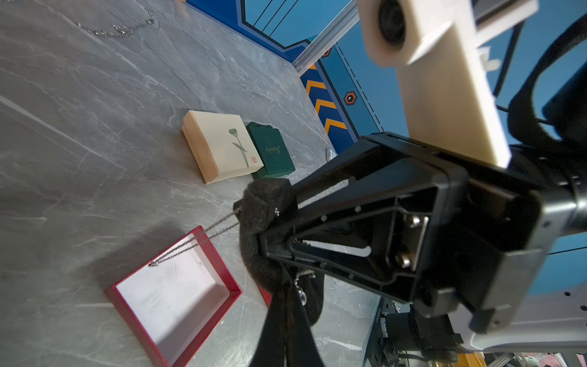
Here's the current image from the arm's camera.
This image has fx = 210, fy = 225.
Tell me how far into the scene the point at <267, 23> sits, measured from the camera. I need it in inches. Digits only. 23.3
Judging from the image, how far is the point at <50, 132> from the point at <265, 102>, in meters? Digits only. 0.364
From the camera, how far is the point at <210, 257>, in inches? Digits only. 8.7
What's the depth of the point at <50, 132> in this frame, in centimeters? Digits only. 18.1
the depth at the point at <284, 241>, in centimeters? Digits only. 10.1
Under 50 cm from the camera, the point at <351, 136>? No
